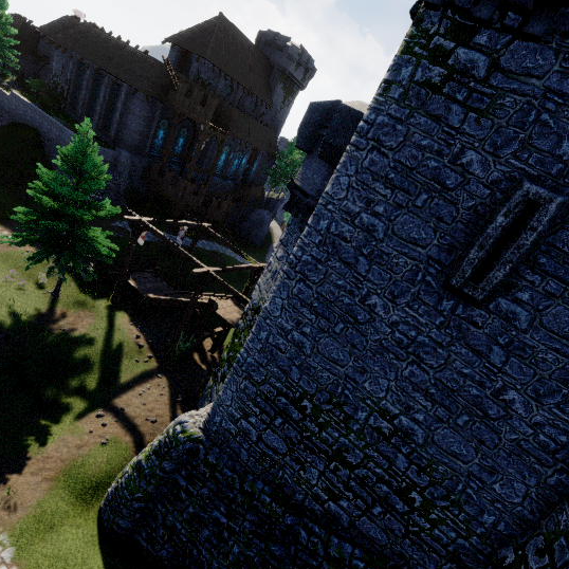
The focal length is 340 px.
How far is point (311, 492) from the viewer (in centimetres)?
966

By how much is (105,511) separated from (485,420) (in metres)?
13.4

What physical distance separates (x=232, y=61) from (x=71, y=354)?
4146cm

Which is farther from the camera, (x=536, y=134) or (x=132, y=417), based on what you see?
(x=132, y=417)

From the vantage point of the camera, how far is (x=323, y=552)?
9080 mm

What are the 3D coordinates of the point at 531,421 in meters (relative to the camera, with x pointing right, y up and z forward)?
(5.21, -2.91, 7.03)

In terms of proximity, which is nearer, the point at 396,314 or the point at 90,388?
the point at 396,314

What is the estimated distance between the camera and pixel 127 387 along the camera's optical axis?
59.9 feet

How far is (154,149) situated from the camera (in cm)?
3815

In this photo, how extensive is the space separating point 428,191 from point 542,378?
4527 mm

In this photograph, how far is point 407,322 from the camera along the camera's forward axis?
8.01m

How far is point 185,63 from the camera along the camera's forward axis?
45130 millimetres

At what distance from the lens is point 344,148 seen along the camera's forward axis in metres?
11.7

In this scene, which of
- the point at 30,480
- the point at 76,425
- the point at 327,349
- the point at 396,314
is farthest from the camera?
the point at 76,425

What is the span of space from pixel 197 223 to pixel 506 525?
24341 mm

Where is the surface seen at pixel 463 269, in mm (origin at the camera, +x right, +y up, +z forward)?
(3765, 298, 7176)

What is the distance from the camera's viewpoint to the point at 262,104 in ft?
168

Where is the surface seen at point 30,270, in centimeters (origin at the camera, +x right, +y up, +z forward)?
(-1763, 92, 2338)

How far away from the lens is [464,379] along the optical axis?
7.55 metres

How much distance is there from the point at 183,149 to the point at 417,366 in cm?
4065

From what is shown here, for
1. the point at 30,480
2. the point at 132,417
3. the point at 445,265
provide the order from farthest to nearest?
1. the point at 132,417
2. the point at 30,480
3. the point at 445,265

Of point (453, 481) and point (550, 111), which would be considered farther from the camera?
point (453, 481)

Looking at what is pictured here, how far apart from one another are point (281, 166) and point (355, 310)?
160 ft
